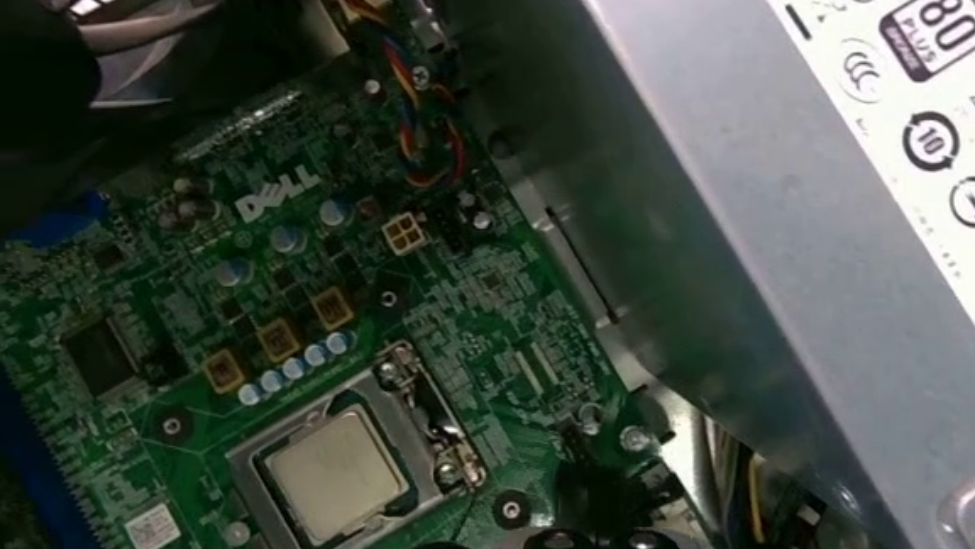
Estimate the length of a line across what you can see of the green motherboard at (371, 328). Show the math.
Real span ≈ 16.0 cm
Endpoints: (74, 492), (538, 236)
Span in pixels = sqrt((538 - 74)^2 + (492 - 236)^2) = 530 px
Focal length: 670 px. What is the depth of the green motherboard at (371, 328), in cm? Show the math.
Depth = focal length * real span / span in pixels = 670 * 16.0 / 530 = 20.2 cm
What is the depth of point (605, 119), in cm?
9.4
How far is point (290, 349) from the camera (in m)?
0.200
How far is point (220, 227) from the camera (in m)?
0.208
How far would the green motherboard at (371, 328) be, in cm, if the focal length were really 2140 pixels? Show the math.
Depth = focal length * real span / span in pixels = 2140 * 16.0 / 530 = 64.6 cm
